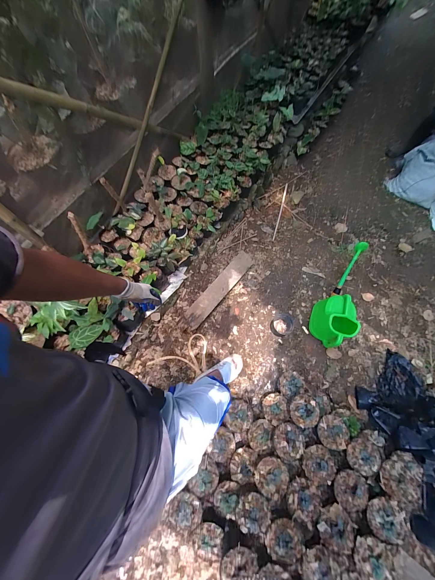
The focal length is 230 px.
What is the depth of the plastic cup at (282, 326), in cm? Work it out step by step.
Opposite edges: (281, 313), (281, 337)
Actual size ≈ 14.7 cm
Size in the image = 337 - 313 = 24 px
Distance from the camera = focal length × actual size / size in the image = 230 × 14.7 / 24 = 140.9 cm
